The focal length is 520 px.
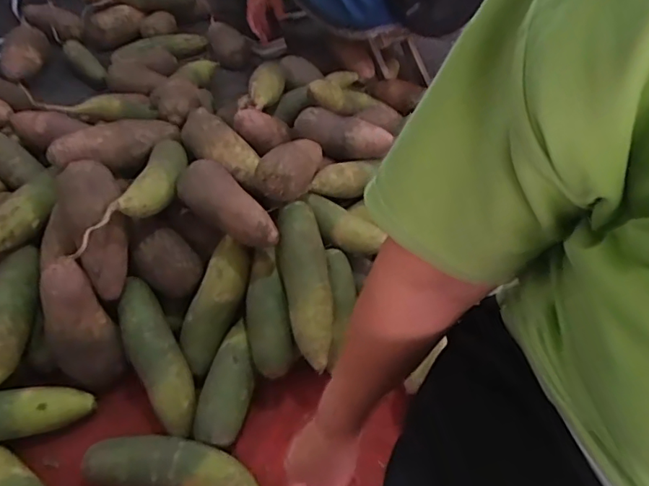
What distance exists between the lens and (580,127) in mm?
177

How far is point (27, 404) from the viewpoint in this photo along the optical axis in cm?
61.7

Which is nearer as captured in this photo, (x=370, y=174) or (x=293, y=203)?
(x=293, y=203)

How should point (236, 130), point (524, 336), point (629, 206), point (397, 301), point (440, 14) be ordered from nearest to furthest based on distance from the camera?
1. point (629, 206)
2. point (524, 336)
3. point (397, 301)
4. point (236, 130)
5. point (440, 14)

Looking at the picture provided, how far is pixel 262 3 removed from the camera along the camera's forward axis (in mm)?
1069

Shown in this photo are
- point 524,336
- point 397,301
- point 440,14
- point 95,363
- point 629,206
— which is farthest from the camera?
point 440,14

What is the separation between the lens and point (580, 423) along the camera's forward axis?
27.4 centimetres

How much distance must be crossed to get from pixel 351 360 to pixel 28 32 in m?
1.139

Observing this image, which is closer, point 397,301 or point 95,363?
point 397,301

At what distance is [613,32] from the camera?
159 millimetres

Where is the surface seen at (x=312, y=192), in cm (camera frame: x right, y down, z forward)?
(-1.6, -7.4, 75.4)

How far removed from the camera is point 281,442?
65.0 cm

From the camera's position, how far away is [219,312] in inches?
26.74

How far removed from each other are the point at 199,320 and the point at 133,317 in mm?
80

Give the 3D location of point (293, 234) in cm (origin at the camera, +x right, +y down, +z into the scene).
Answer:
(-3.9, -1.1, 66.4)

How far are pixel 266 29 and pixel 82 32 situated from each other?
0.450 m

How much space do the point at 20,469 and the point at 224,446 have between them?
0.215 meters

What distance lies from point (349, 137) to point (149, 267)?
0.353m

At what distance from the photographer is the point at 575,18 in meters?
0.168

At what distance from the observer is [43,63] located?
1.131 metres

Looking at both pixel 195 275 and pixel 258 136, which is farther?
pixel 258 136

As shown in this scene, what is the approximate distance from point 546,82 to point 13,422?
0.663m

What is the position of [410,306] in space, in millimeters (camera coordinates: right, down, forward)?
(59, 43, 358)
